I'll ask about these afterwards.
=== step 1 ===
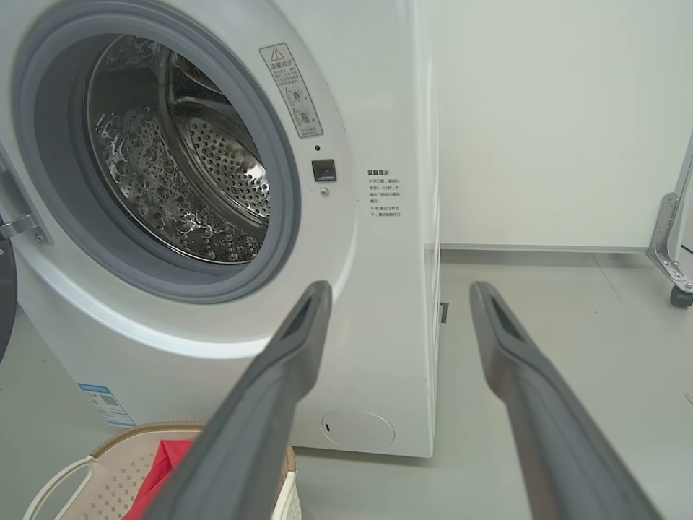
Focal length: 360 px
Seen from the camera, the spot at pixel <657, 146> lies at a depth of 26.5in.
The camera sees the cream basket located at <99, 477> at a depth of 17.4in.
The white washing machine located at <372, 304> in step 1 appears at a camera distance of 14.2in.
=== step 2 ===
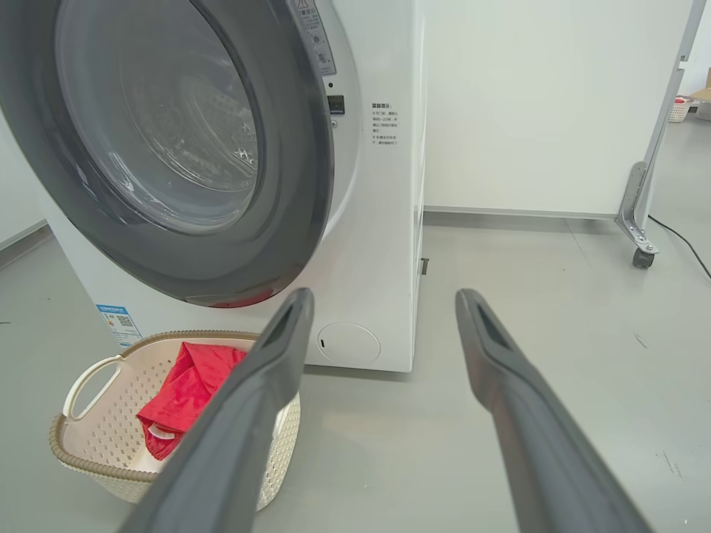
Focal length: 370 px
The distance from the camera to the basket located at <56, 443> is 15.2in.
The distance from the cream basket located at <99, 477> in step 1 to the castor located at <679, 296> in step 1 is 41.6in.
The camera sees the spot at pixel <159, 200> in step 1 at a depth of 23.4in.
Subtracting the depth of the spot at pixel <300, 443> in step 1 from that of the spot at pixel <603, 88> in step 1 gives 5.1in.
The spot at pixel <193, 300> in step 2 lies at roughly 19.0in from the camera.
